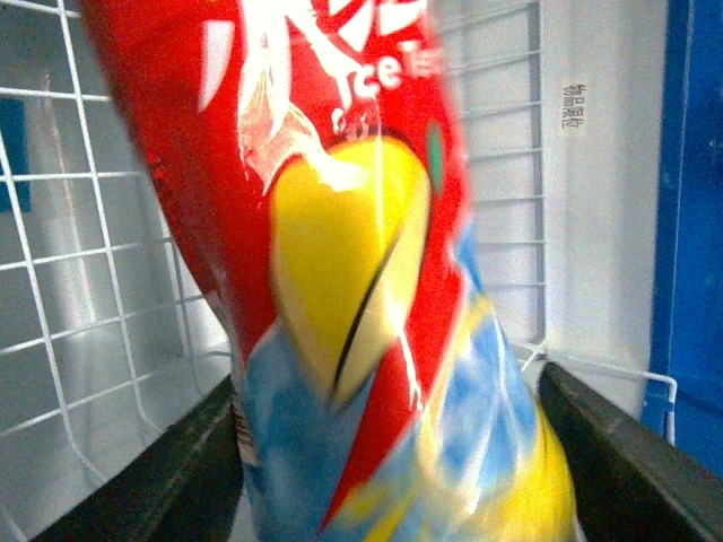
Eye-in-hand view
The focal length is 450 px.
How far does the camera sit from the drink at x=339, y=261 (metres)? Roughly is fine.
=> About 0.06 m.
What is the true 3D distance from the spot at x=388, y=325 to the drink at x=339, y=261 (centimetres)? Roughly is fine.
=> Looks like 1 cm.
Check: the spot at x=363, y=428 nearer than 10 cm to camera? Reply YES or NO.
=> YES
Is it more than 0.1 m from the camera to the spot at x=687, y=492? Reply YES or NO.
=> NO
